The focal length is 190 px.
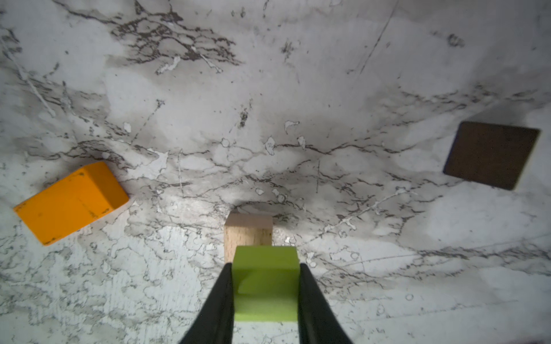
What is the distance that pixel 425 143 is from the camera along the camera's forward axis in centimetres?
11.1

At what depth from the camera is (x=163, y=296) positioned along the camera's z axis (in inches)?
5.80

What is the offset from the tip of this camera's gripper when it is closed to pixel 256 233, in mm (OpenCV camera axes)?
(-6, -13, 19)

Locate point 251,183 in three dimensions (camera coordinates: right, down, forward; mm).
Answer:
(-10, 11, 121)

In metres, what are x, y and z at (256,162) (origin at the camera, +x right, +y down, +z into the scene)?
(-0.007, -0.002, 0.118)

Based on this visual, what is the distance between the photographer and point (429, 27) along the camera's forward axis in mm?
97

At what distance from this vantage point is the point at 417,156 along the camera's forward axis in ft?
0.37

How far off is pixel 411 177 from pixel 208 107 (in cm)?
12.7

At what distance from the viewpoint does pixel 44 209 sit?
4.59 inches

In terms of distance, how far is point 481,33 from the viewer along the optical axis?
9.7cm

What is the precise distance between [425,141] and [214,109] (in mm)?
123

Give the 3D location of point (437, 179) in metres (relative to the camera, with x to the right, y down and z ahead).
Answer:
(0.103, 0.008, 0.116)

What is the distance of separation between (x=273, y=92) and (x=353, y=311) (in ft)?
0.52

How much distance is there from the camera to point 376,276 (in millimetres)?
135

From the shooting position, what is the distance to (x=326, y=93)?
0.350 feet

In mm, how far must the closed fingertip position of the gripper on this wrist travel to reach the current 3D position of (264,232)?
23

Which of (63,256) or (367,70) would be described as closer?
(367,70)

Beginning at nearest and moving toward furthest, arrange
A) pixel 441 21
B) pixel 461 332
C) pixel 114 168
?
pixel 441 21 → pixel 114 168 → pixel 461 332

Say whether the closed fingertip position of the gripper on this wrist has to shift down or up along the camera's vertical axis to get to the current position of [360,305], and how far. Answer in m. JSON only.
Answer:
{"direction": "down", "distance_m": 0.047}

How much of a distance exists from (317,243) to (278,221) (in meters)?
0.03

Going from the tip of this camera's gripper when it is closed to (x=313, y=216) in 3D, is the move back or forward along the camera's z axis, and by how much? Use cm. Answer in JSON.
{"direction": "forward", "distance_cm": 3.1}

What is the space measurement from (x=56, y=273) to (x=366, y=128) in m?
0.24

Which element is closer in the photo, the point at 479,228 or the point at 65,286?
the point at 479,228

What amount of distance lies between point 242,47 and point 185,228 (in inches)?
4.41

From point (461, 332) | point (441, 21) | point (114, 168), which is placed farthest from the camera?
point (461, 332)

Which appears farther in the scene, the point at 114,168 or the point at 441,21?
the point at 114,168

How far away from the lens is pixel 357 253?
13.1cm
